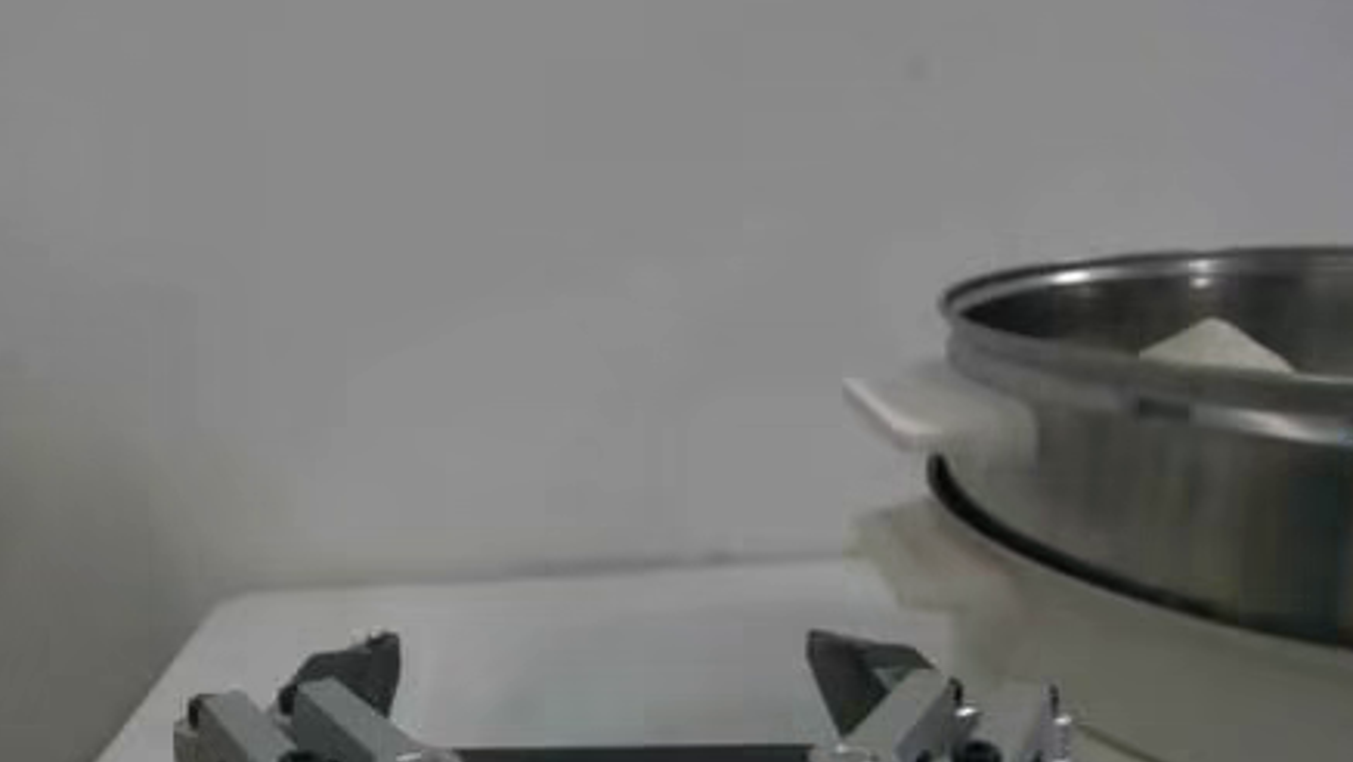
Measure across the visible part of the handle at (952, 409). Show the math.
Real span ≈ 6.5 cm
Edge pixels: (848, 403), (1030, 415)
Span in pixels = √((1030 − 848)² + (415 − 403)²) = 182 px
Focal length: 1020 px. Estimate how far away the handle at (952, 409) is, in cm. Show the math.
Distance from the camera = focal length × real span / span in pixels = 1020 × 6.5 / 182 = 36.4 cm
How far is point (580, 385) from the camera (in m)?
0.692
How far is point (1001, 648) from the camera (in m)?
0.354
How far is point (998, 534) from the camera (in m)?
0.346
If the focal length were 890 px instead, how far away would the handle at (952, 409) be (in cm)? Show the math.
Distance from the camera = focal length × real span / span in pixels = 890 × 6.5 / 182 = 31.8 cm
